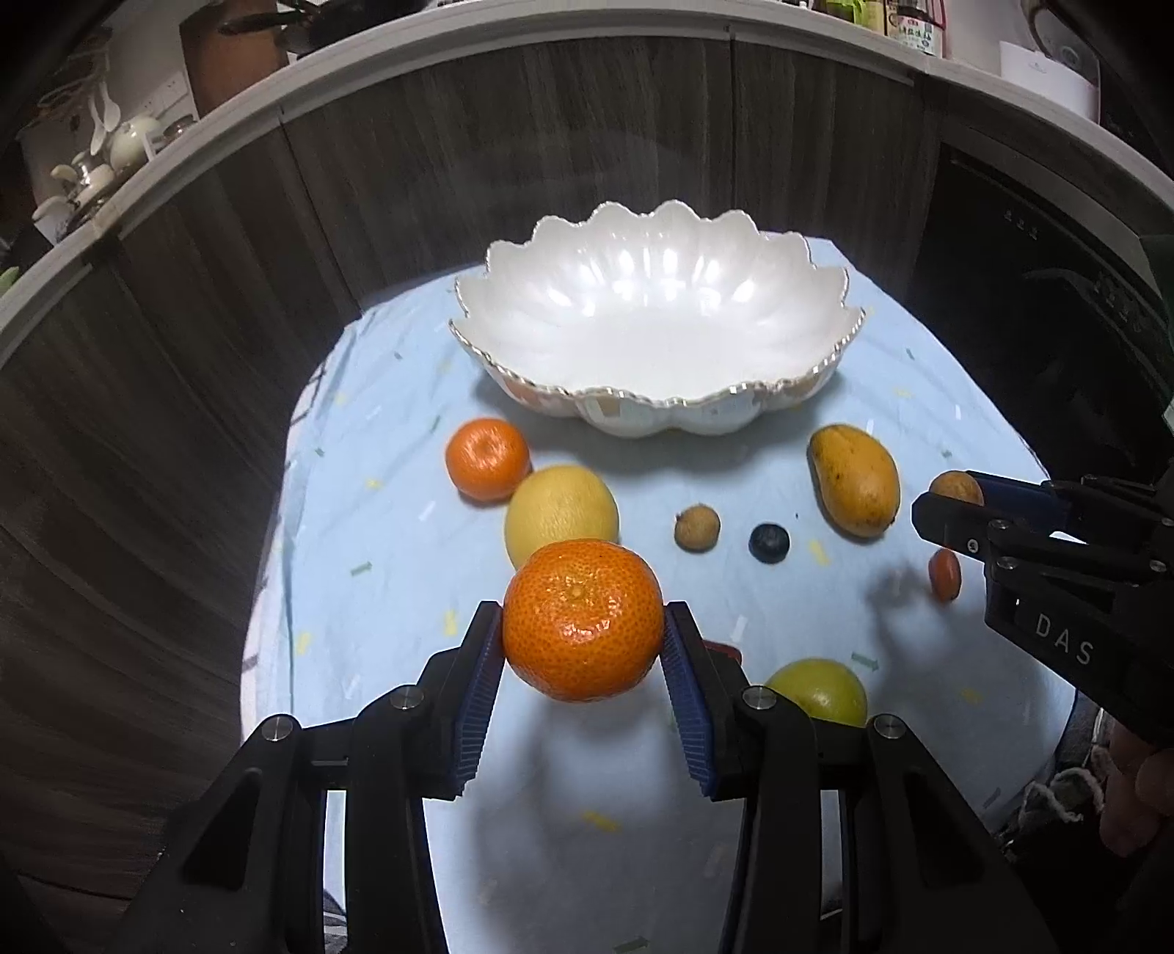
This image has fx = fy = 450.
[request] Regarding the picture, is the white scalloped bowl at (621, 319) down or up from the yellow lemon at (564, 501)?
[reply] up
[request] Tell me whether the large orange mandarin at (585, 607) has to head closer to the camera or farther from the camera to reach the yellow lemon.
[reply] farther
[request] Is the large orange mandarin wider than a width of 0.02 metres? Answer yes or no.
[reply] yes
[request] Does the white scalloped bowl at (621, 319) have to move farther from or closer to the camera to get to the large orange mandarin?
[reply] closer
[request] The white scalloped bowl at (621, 319) doesn't move, so does the light blue cloth at (580, 839) have to travel farther from the camera or closer to the camera to get to it?
[reply] farther
